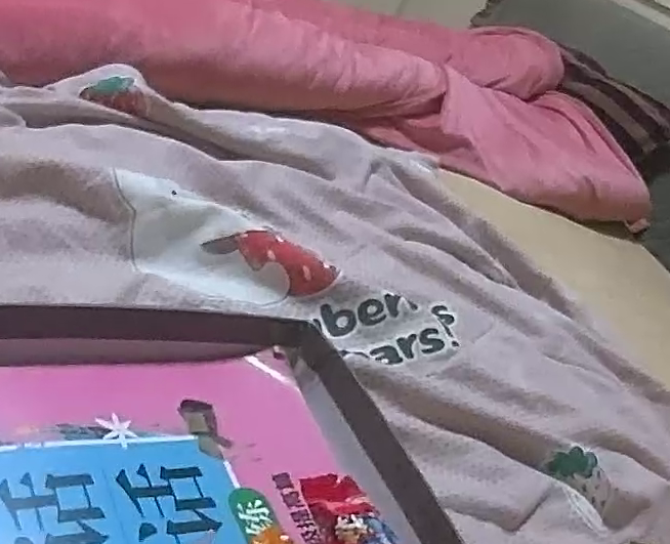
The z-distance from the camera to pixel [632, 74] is 169cm.
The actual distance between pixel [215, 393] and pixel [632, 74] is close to 181cm.
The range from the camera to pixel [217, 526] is 24cm.
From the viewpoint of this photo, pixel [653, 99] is 152cm away.
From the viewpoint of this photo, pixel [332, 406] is 32cm away.
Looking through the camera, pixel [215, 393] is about 30cm away.
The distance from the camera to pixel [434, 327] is 41cm.
